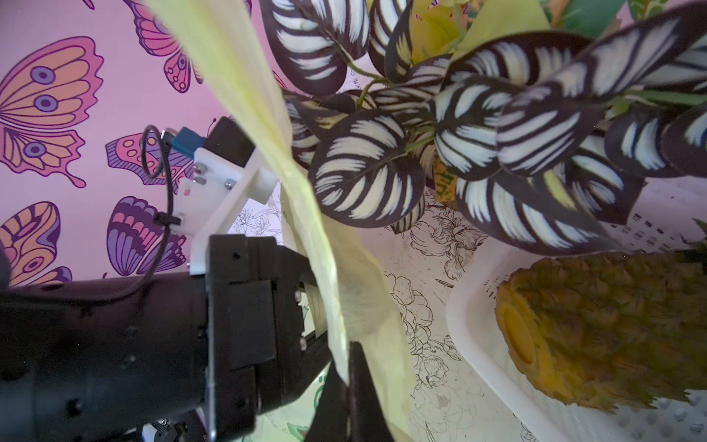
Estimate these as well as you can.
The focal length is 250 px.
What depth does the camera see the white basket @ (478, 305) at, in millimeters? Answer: 207 millimeters
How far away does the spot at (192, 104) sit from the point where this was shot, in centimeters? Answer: 45.4 centimeters
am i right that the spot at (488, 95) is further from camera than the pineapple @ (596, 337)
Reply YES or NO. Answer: NO
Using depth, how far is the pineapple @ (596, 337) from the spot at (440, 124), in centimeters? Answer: 15.7 centimeters
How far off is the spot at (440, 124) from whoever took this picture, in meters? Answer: 0.114 meters
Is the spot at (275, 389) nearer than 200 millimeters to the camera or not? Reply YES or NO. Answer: YES
